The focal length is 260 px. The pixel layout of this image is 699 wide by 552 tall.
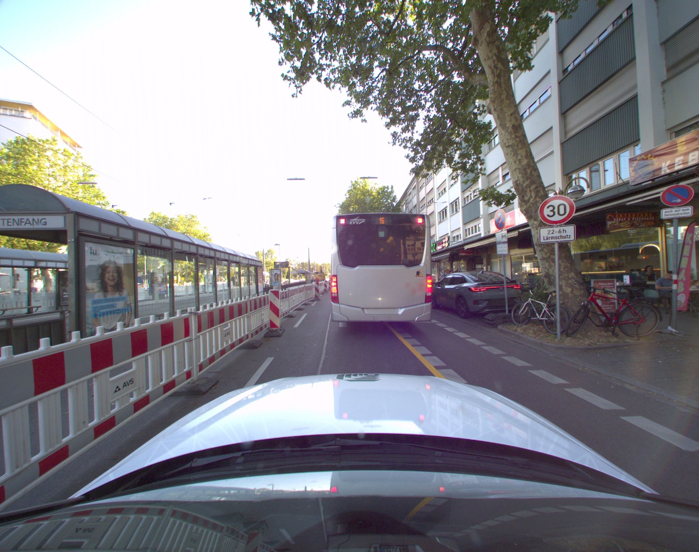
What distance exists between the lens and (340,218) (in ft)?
21.3

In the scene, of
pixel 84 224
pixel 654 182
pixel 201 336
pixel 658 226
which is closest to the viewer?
pixel 201 336

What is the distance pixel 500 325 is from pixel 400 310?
3.01 meters

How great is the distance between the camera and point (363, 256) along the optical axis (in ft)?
21.0

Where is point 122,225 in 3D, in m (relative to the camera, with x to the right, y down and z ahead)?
(-4.92, -1.03, 5.55)

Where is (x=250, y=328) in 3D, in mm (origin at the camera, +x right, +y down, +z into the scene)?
(-2338, 1204, 5893)

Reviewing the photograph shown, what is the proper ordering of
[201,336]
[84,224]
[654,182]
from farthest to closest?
1. [654,182]
2. [84,224]
3. [201,336]

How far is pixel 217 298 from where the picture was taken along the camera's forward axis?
10100 millimetres

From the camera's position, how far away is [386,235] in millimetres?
6361

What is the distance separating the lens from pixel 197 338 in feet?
12.1

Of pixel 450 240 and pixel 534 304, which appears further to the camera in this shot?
pixel 450 240

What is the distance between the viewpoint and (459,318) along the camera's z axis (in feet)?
29.6

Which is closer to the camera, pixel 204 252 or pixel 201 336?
pixel 201 336

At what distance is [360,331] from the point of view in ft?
20.9

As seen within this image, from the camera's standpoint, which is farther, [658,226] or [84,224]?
[658,226]

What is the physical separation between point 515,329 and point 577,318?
50.1 inches

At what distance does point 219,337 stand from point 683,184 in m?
10.8

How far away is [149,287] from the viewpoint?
9.57 feet

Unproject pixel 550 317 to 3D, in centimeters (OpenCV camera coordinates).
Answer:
(427, 93, 568)

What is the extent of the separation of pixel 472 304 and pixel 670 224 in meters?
6.84

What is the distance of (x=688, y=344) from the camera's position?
468 cm

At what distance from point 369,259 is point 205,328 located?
12.4 ft

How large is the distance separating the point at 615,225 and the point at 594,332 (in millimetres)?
5232
